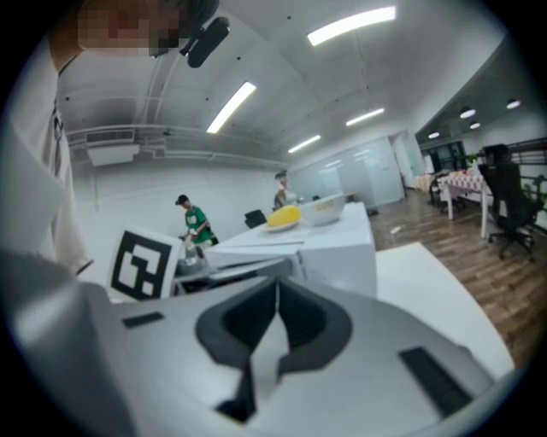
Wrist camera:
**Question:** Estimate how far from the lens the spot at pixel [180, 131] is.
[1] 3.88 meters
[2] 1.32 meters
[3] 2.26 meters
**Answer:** 3

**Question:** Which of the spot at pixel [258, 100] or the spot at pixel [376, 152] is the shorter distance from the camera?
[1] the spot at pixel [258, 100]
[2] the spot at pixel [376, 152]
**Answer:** 1

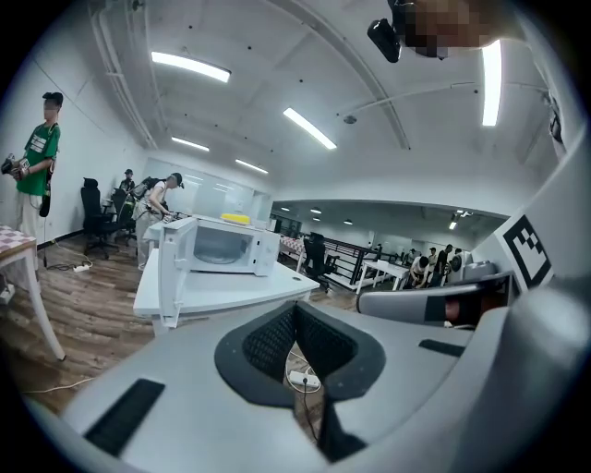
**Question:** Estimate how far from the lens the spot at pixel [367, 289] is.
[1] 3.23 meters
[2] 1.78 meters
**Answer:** 1

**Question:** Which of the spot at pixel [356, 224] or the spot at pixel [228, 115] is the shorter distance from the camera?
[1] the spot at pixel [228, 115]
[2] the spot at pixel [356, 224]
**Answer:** 1

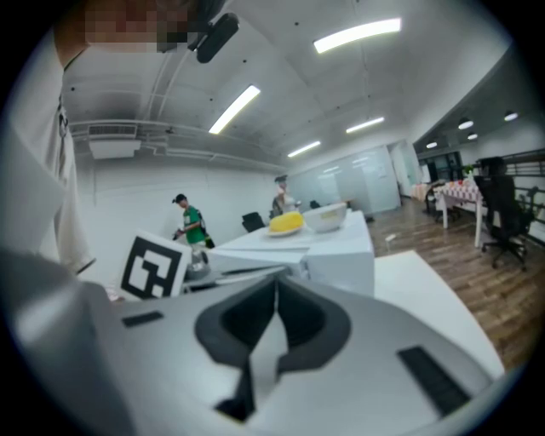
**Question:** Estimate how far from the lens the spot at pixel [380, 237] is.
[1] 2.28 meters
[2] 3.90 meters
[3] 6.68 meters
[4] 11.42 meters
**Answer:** 1

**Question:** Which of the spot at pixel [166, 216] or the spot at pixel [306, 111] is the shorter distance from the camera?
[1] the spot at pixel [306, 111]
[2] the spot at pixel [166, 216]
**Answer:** 2

